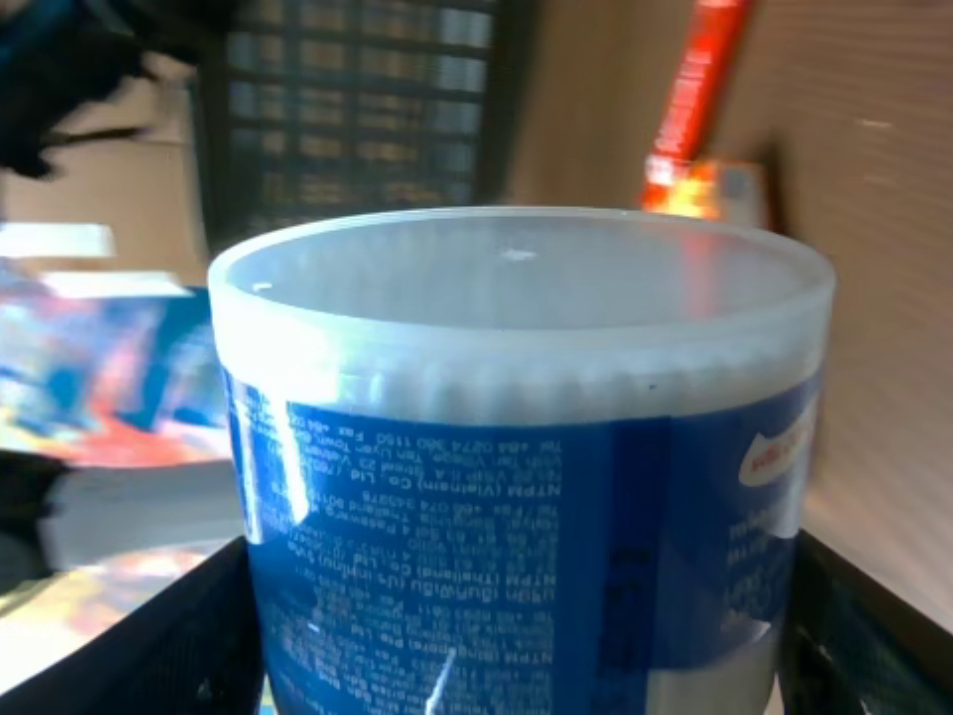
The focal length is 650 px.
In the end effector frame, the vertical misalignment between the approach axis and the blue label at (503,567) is 3cm up.
